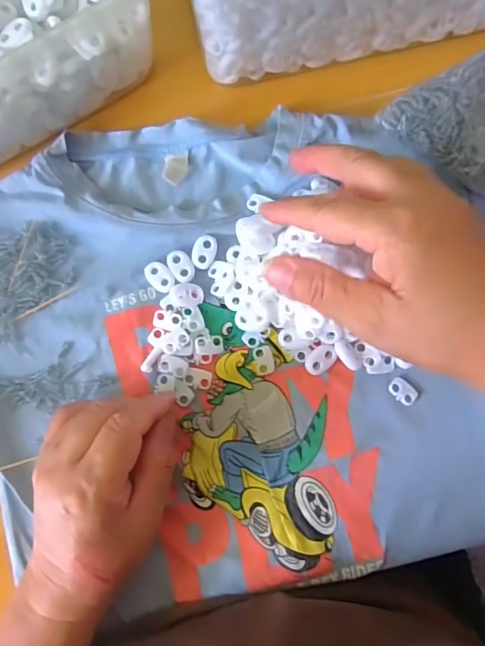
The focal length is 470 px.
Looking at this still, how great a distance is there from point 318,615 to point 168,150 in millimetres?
298

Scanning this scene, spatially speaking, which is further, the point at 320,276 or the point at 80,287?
the point at 80,287

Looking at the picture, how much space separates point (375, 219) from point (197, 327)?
136 mm

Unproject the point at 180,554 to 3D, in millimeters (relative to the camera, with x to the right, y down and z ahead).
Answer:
(-40, 146, 293)

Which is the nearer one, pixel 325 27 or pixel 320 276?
pixel 320 276

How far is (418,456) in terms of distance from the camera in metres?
0.31

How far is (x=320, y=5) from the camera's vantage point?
26.0cm

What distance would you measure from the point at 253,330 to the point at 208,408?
58mm

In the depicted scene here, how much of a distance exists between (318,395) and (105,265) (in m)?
0.16

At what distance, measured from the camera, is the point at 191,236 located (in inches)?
12.06

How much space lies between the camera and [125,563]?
0.25 metres

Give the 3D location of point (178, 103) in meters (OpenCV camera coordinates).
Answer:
(-0.046, -0.154, 0.326)

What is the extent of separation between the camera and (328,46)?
301 millimetres

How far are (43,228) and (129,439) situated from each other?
0.519 ft

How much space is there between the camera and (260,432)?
301 mm

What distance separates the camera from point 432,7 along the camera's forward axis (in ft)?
0.95

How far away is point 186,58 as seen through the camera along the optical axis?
0.32 meters

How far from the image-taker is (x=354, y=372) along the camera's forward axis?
12.05 inches

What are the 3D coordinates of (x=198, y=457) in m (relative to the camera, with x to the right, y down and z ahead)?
(-0.029, 0.087, 0.300)

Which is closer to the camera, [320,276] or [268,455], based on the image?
[320,276]

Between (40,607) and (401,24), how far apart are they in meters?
0.40
